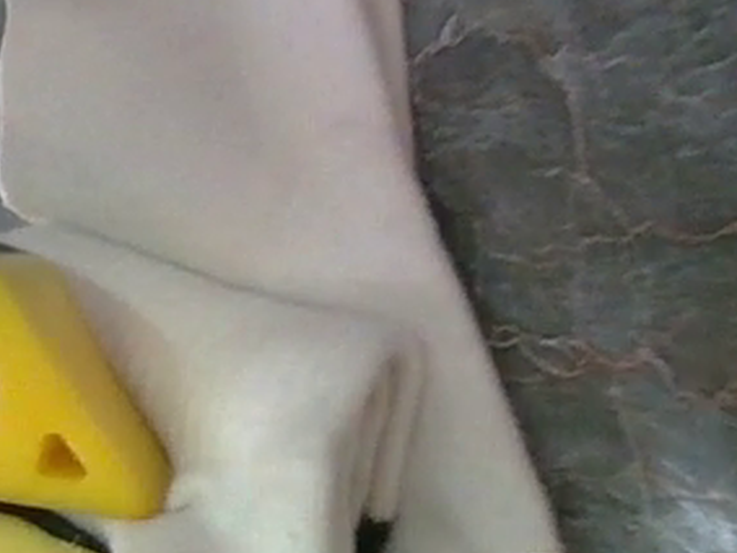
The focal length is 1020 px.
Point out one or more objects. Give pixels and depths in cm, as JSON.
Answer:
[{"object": "sock", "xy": [211, 79], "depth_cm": 13.8}]

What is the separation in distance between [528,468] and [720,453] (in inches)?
0.89

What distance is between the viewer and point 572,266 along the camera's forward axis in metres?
0.116

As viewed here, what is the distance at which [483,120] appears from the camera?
0.397 feet

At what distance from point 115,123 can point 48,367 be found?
49 mm

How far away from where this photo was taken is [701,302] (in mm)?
107

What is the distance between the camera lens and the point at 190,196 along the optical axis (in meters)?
0.141

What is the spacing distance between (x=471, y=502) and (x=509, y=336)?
0.066ft

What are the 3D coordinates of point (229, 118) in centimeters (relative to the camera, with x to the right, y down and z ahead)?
(-1.9, -2.2, 13.7)

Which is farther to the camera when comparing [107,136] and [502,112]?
[107,136]

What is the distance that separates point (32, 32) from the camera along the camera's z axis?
0.157 meters

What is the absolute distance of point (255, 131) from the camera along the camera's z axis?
134 mm

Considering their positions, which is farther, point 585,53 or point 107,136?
point 107,136

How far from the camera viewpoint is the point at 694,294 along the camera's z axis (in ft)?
0.352

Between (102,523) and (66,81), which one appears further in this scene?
(66,81)

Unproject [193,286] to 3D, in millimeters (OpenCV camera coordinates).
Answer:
(-23, 1, 134)

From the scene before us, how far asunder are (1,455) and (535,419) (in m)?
0.062

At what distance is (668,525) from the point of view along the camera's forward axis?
0.114 metres
